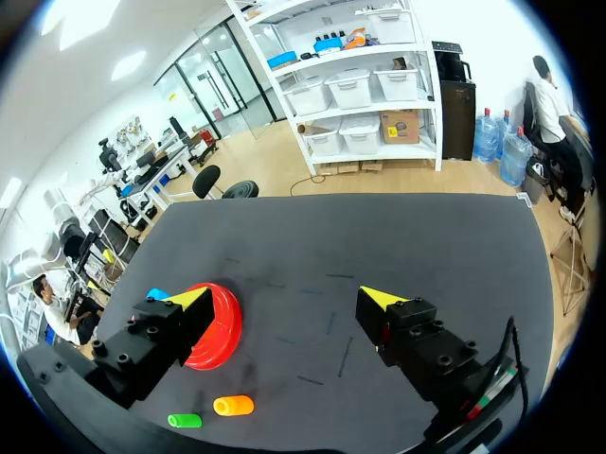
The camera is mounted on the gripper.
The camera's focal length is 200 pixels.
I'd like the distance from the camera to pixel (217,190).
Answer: About 1.992 m
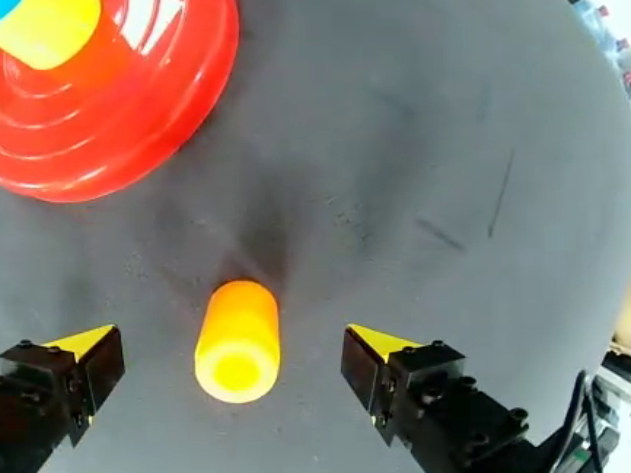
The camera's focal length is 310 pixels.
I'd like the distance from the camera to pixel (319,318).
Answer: About 0.146 m
